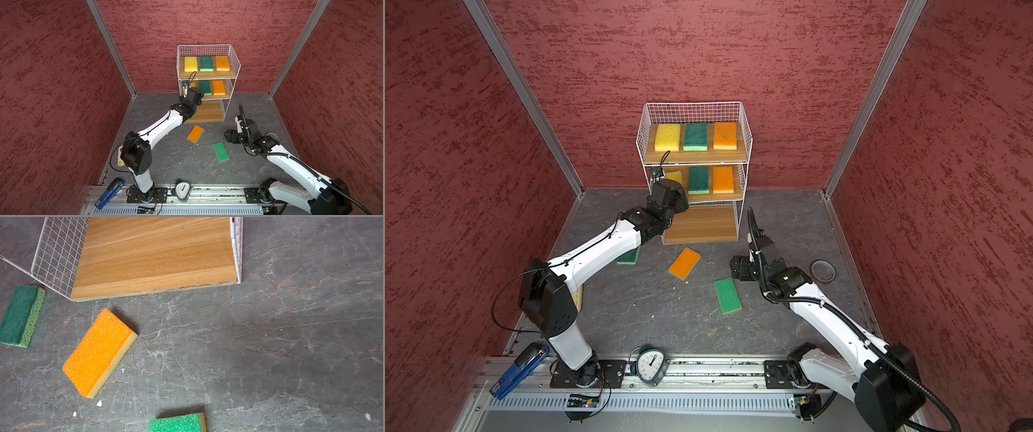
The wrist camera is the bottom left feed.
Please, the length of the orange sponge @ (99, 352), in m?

Approx. 0.115 m

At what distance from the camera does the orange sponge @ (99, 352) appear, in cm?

Approx. 28.3 cm

